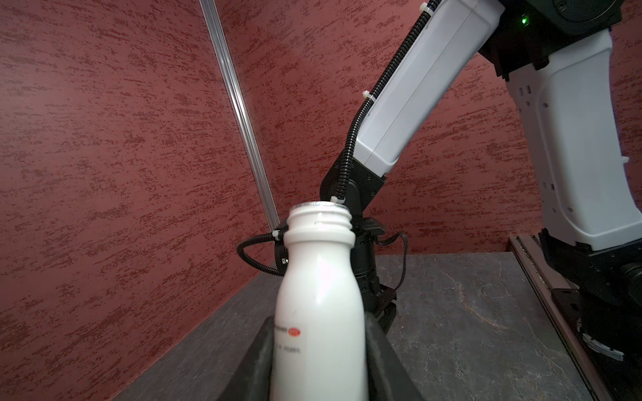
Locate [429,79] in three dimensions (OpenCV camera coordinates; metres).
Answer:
(0.110, -0.110, 0.223)

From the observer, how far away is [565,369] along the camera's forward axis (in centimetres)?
27.6

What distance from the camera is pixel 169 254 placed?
1.877ft

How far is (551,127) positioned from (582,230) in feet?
0.335

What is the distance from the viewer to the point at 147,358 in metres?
0.508

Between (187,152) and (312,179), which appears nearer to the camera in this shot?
(187,152)

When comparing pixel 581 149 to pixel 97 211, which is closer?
pixel 581 149

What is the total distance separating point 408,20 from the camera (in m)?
0.546

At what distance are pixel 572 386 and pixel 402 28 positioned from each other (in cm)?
67.0

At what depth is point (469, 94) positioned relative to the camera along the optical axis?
0.530 metres

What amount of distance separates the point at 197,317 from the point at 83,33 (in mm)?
667

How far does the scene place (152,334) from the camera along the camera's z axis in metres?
0.522

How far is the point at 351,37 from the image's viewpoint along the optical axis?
612mm

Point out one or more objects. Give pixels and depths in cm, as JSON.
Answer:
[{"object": "uncapped white bottle", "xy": [318, 295], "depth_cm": 7.6}]

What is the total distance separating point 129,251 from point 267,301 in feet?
1.104

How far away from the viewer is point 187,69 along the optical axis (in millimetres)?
680

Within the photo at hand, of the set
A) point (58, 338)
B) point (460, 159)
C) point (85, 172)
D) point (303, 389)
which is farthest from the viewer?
point (460, 159)

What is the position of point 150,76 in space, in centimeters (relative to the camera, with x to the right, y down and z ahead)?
(-43.7, -29.9, 58.5)
